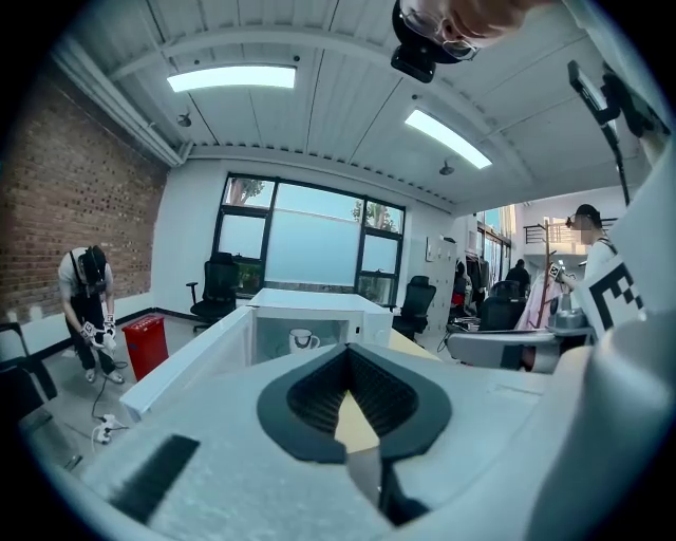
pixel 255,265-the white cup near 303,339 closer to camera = The white cup near 303,339.
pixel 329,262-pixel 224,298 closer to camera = Pixel 224,298.
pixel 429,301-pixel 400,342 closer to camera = Pixel 400,342.
